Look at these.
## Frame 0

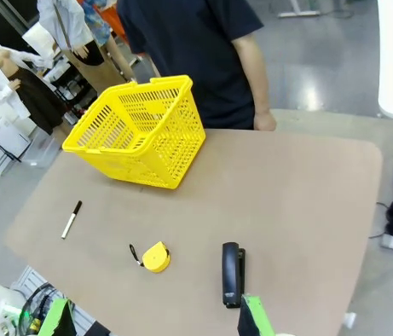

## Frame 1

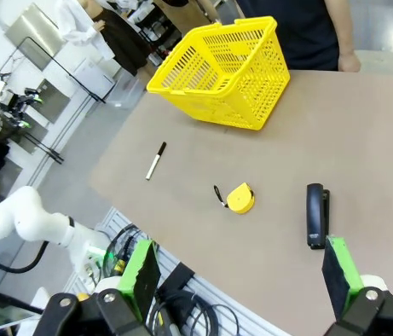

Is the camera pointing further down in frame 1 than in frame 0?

yes

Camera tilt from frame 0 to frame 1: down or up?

down

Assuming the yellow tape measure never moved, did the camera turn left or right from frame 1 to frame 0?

right

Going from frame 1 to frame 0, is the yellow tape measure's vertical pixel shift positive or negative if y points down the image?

positive

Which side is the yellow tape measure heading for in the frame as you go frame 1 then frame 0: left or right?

left

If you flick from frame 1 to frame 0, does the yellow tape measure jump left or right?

left

